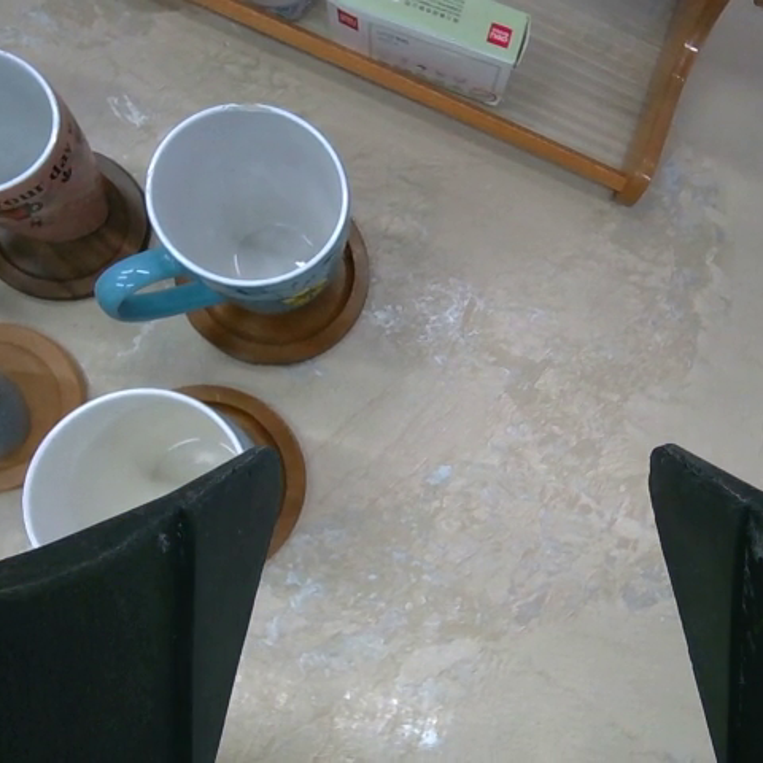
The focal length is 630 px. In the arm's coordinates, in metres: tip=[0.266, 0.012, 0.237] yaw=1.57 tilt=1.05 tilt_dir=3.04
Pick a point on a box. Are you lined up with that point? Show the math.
Box: at (463, 46)
Spot straight below the gripper: (399, 473)
Offset right in the picture ≈ 0.027 m
Offset up in the picture ≈ 0.236 m
Picture right, in the arm's axes = (cos(yaw), sin(yaw)) = (cos(1.57), sin(1.57)) = (0.001, 1.000)
Picture up, in the arm's axes = (-sin(yaw), cos(yaw)) = (-1.000, 0.001)
Move = offset right * picture right + offset up * picture up = 0.027 * (0.001, 1.000) + 0.236 * (-1.000, 0.001) = (-0.236, 0.027) m
Goal = tip + move = (0.266, 0.012) + (-0.236, 0.027) = (0.030, 0.039) m
Length of the move = sqrt((-0.236)^2 + 0.027^2) = 0.238 m
Lined up (within 0.02 m)? 0.238 >= 0.02, so no
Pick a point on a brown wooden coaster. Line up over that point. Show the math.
Brown wooden coaster: at (50, 380)
Spot straight below the gripper: (399, 473)
Offset right in the picture ≈ -0.191 m
Offset up in the picture ≈ 0.049 m
Picture right, in the arm's axes = (cos(yaw), sin(yaw)) = (cos(1.57), sin(1.57)) = (0.001, 1.000)
Picture up, in the arm's axes = (-sin(yaw), cos(yaw)) = (-1.000, 0.001)
Move = offset right * picture right + offset up * picture up = -0.191 * (0.001, 1.000) + 0.049 * (-1.000, 0.001) = (-0.049, -0.191) m
Goal = tip + move = (0.266, 0.012) + (-0.049, -0.191) = (0.217, -0.179) m
Length of the move = sqrt((-0.049)^2 + (-0.191)^2) = 0.197 m
Already lined up (within 0.02 m)? 0.197 >= 0.02, so no
